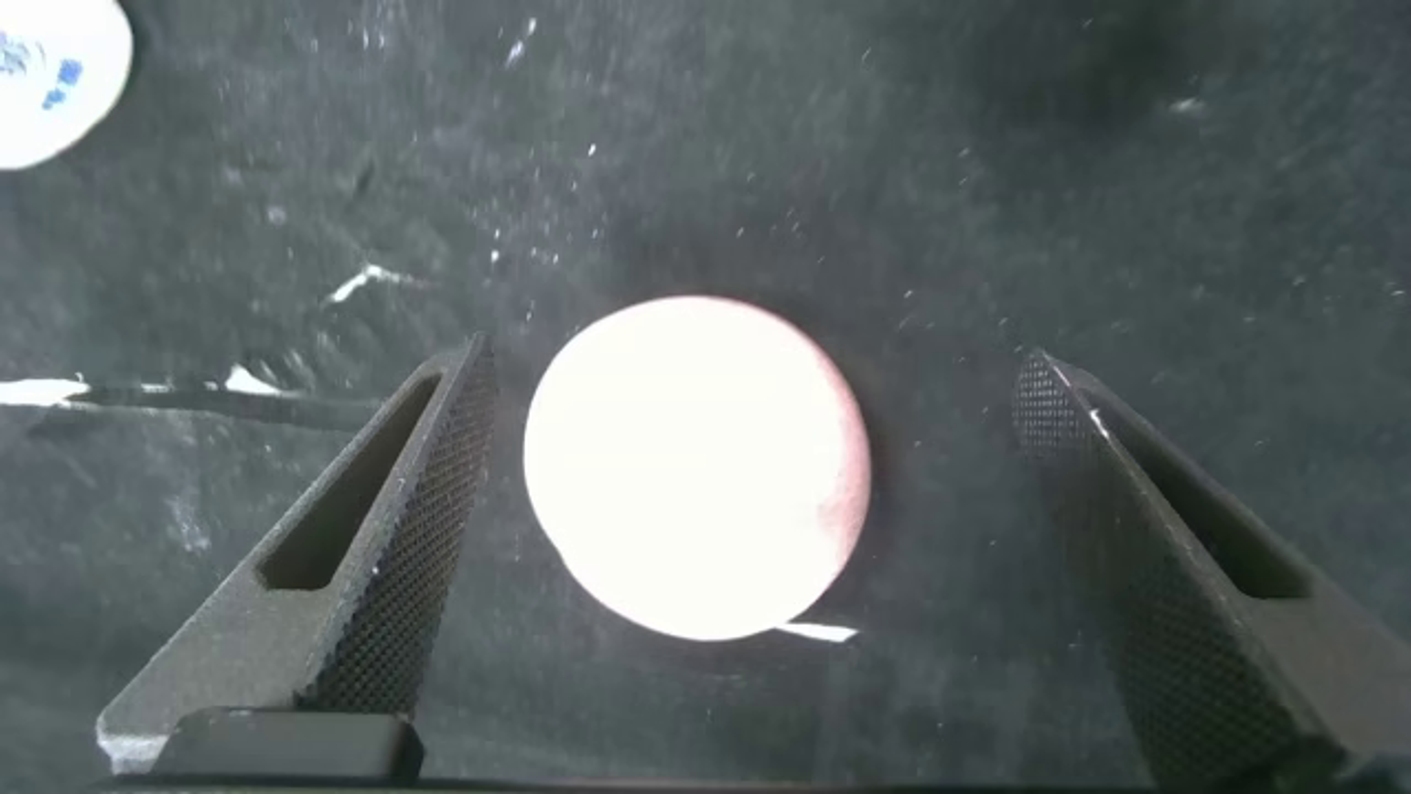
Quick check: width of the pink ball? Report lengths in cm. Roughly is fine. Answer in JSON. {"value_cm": 6}
